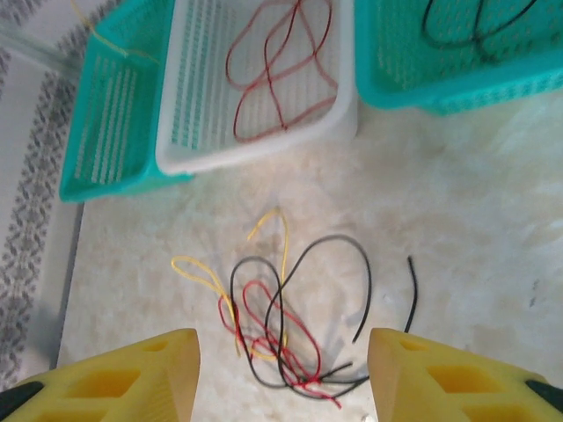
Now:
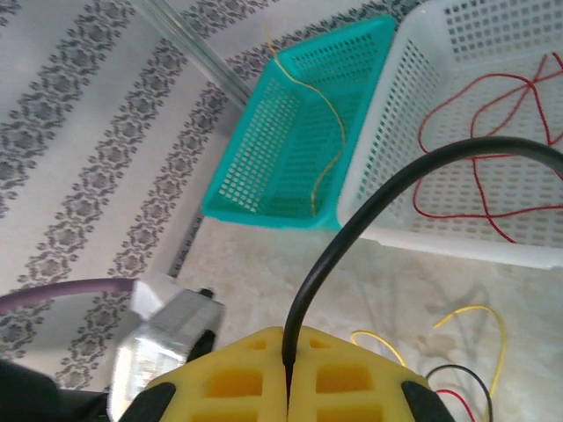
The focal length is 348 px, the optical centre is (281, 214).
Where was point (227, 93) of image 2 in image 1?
[72, 80]
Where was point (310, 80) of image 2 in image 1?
[138, 46]
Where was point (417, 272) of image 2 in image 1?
[248, 192]
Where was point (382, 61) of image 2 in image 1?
[171, 11]
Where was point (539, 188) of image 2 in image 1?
[316, 91]
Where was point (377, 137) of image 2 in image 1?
[181, 82]
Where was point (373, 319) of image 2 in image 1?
[224, 243]
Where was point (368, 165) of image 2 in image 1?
[176, 109]
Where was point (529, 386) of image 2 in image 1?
[328, 249]
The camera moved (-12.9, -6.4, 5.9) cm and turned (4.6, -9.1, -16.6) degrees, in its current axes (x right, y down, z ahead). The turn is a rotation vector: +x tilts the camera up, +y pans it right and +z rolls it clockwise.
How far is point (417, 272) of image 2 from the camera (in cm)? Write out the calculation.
In image 1: (248, 192)
Lens distortion: small
Without the rotation = (248, 192) rotated by (-4.6, 9.1, 16.6) degrees = (306, 219)
Disparity in x = 306 − 417 = -111 px
Pixels from centre = 306 − 281 = 25 px
Depth = (focal length × move right − pixels from centre × move ahead) ÷ disparity = (348 × (-12.9) − 25 × 5.9) ÷ (-111) = (-4489.2 − 147.5) ÷ (-111) = -4636.7 ÷ (-111) = 41.8 cm
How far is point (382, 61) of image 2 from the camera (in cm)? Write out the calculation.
In image 1: (171, 11)
Lens distortion: small
Without the rotation = (171, 11) rotated by (-4.6, 9.1, 16.6) degrees = (286, 37)
Disparity in x = 286 − 382 = -96 px
Pixels from centre = 286 − 281 = 5 px
Depth = (focal length × move right − pixels from centre × move ahead) ÷ disparity = (348 × (-12.9) − 5 × 5.9) ÷ (-96) = (-4489.2 − 29.5) ÷ (-96) = -4518.7 ÷ (-96) = 47.1 cm
